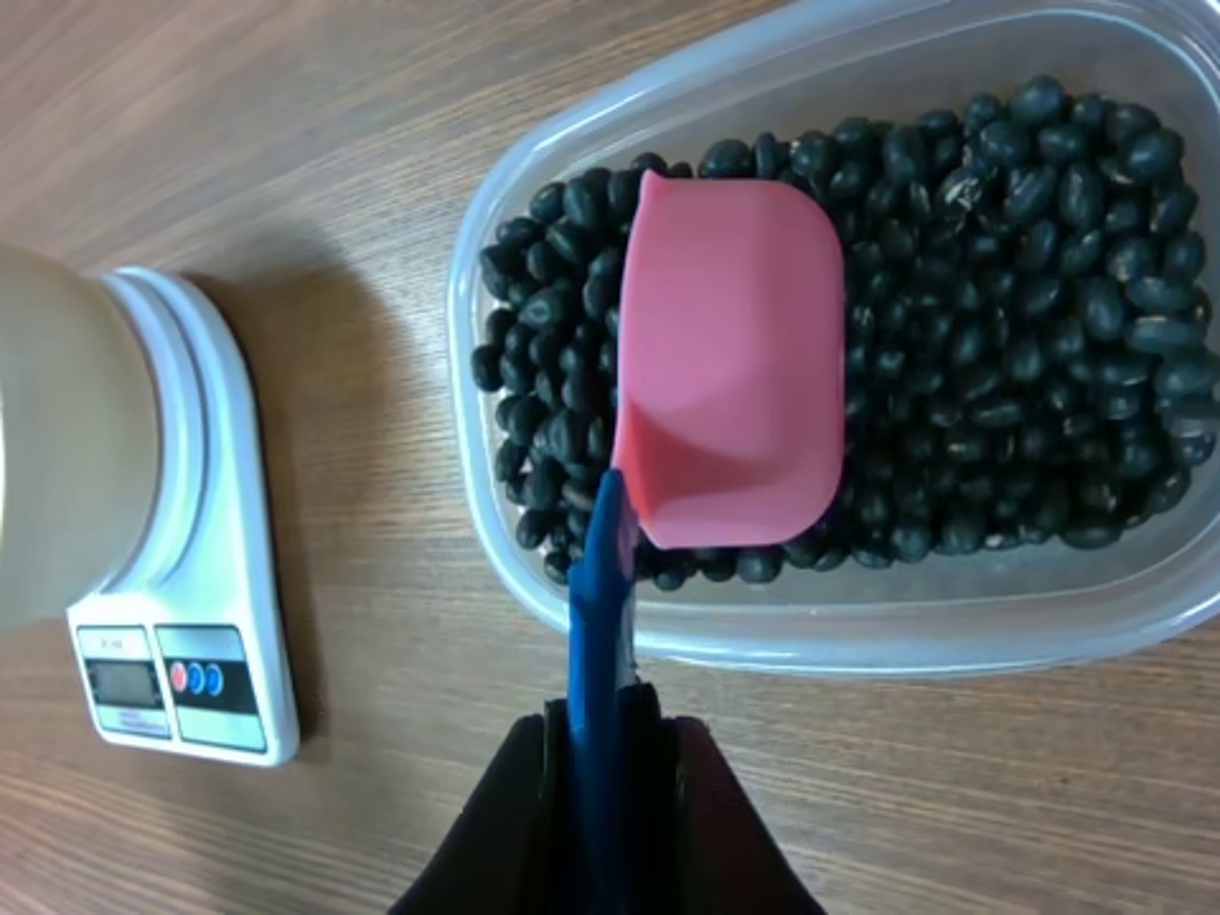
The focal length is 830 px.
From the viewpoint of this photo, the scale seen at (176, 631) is 35.6 cm away.
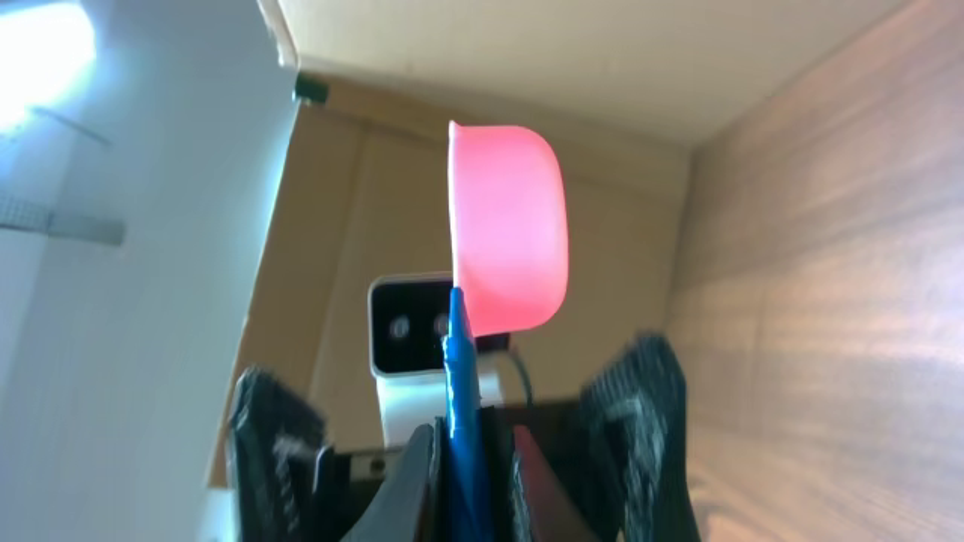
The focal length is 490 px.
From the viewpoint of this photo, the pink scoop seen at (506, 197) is 12.6 cm away.
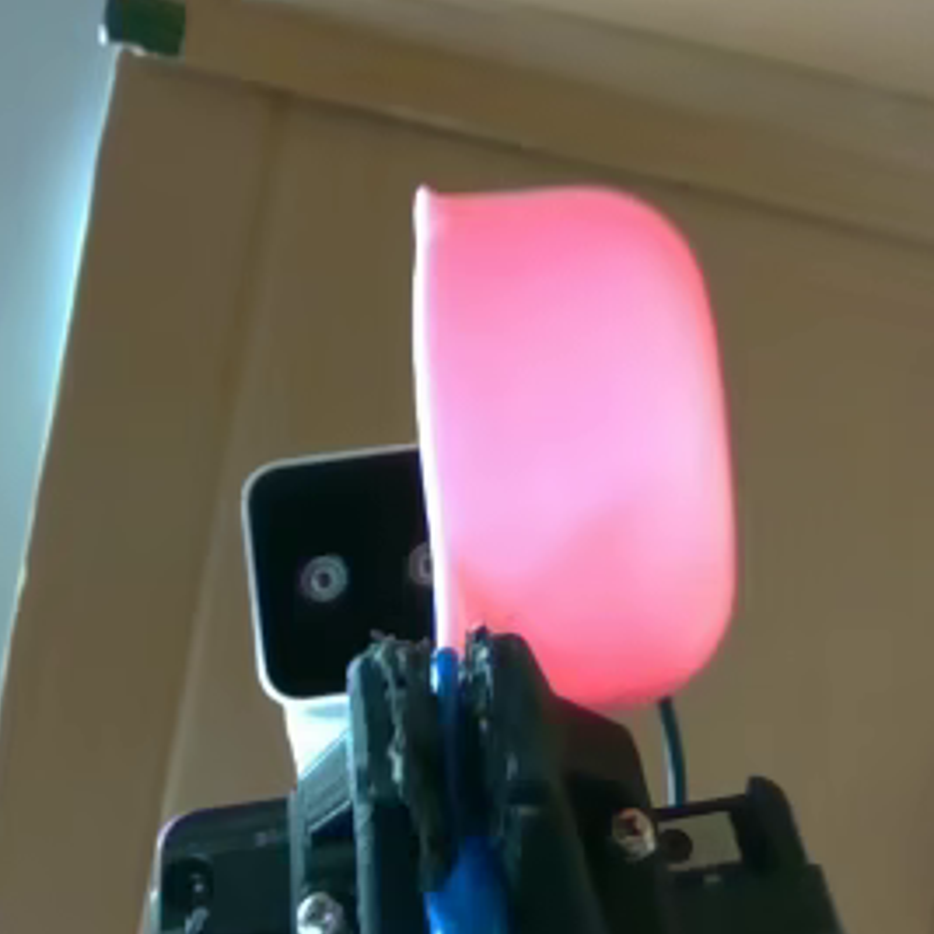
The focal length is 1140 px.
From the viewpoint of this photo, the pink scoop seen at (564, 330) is 12.8 cm away.
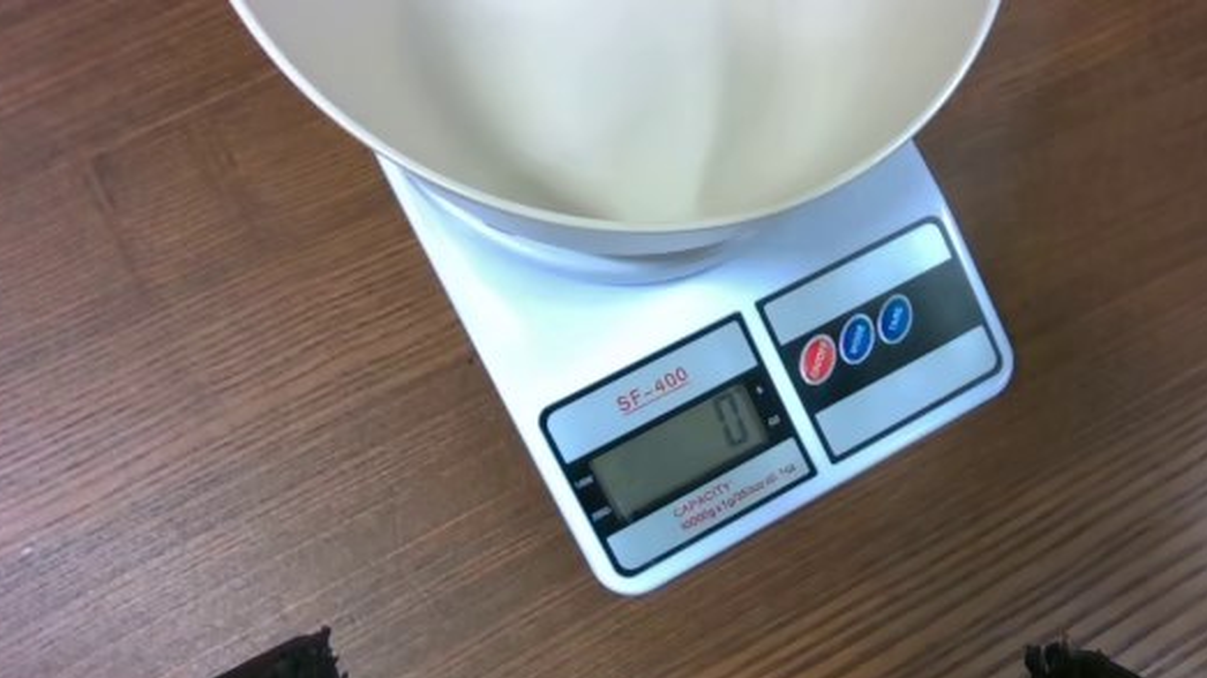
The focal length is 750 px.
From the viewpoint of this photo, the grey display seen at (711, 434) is 22.5 cm away.
